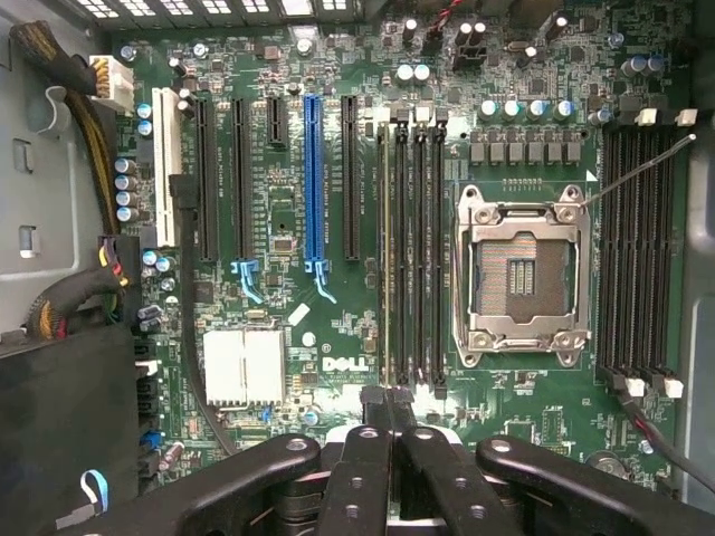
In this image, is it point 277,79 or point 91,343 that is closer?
point 91,343

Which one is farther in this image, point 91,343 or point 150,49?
point 150,49

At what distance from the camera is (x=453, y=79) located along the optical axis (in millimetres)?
245

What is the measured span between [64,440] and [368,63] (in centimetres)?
23.7

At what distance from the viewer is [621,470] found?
25.3 cm

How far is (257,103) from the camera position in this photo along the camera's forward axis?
25.0 centimetres

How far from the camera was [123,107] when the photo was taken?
244 millimetres

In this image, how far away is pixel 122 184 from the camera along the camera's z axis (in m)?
0.249

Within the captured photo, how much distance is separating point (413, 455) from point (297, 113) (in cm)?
20.6

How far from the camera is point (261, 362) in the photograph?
0.252 meters

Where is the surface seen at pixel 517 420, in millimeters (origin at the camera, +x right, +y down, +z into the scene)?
(95, 87, 258)

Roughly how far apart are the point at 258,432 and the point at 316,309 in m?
0.083

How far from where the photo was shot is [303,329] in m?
0.259

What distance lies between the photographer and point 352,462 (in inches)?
3.72

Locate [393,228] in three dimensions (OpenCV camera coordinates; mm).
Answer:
(21, -26, 250)

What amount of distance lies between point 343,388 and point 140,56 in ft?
0.741

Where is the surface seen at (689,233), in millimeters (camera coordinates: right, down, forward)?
(188, -22, 245)

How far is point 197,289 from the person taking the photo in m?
0.259

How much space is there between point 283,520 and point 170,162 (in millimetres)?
204

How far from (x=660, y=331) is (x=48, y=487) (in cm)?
30.8
